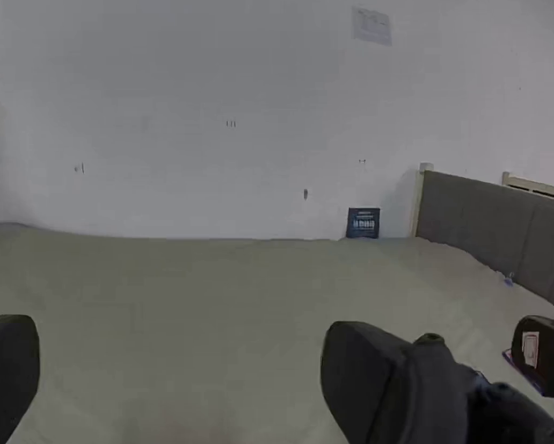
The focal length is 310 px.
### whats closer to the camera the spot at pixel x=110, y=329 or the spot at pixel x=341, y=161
the spot at pixel x=110, y=329

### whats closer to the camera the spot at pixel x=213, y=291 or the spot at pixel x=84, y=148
the spot at pixel x=213, y=291

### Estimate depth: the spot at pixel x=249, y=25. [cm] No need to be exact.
108 centimetres

